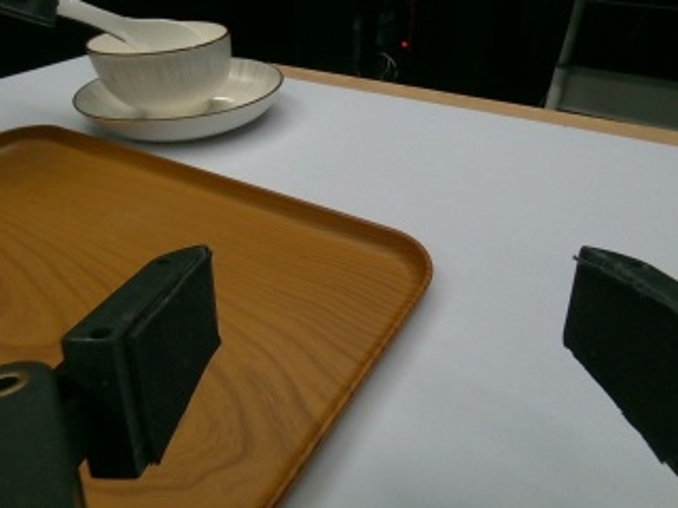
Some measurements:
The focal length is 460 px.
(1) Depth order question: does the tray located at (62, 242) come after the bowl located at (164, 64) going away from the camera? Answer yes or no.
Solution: No.
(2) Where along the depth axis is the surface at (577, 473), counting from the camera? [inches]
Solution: 6.7 in.
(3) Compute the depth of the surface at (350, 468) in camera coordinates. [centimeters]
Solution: Around 17.2 cm.
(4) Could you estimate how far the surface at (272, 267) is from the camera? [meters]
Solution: Estimated at 0.262 m.
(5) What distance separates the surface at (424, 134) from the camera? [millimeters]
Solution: Somewhere near 396 mm.
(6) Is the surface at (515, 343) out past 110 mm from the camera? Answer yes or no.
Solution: Yes.
